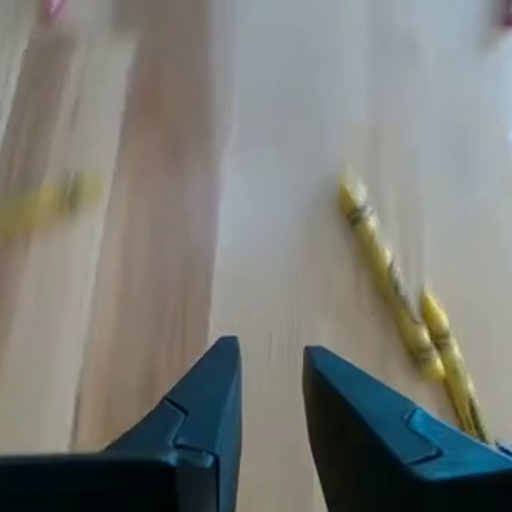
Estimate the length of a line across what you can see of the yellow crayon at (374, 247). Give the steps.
Actual size ≈ 9.0 cm
Edge pixels: (343, 176), (432, 378)
Apparent size = √((432 − 343)² + (378 − 176)²) = 221 px
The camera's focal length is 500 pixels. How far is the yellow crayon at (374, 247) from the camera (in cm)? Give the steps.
Distance from the camera = focal length × actual size ÷ apparent size = 500 × 9.0 ÷ 221 = 20.4 cm
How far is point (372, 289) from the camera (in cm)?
20.1
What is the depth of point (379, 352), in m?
0.19
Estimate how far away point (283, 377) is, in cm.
18.7
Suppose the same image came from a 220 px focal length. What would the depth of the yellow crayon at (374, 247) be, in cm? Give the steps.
Distance from the camera = focal length × actual size ÷ apparent size = 220 × 9.0 ÷ 221 = 9.0 cm
